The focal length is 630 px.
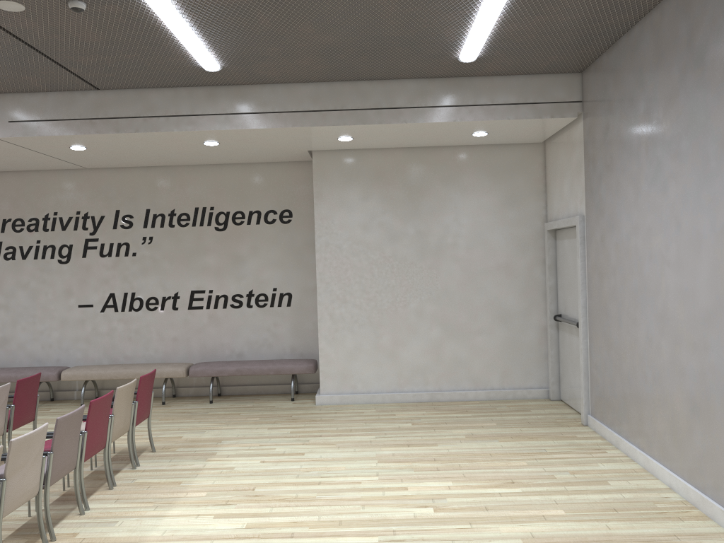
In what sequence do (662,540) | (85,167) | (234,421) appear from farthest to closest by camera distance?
(85,167) > (234,421) > (662,540)

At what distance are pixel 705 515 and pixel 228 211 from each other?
284 inches

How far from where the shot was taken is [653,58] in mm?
5292

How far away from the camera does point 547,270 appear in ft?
27.7

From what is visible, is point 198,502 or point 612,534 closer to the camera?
point 612,534

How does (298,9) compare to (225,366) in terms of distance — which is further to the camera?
(225,366)

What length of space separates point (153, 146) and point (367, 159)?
280 centimetres

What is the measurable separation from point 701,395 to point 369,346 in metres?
4.67

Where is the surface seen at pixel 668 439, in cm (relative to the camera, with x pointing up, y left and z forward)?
(-140, -256, 525)

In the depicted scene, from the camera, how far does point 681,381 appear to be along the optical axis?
196 inches

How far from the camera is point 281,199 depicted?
31.2 ft

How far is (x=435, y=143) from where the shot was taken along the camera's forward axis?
8.38 meters

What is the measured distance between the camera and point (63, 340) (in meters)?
9.58

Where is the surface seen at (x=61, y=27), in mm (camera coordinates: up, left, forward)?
(2054, 2525, 5275)

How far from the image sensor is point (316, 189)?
340 inches

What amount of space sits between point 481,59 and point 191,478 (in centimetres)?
502

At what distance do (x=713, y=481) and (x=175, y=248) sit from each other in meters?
7.57

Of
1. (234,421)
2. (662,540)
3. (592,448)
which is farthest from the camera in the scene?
(234,421)

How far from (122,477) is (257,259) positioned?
4259 mm

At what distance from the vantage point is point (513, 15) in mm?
5328

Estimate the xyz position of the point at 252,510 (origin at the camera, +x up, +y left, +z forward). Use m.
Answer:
(-1.90, 0.87, 4.99)

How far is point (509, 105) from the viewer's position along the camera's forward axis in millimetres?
7069
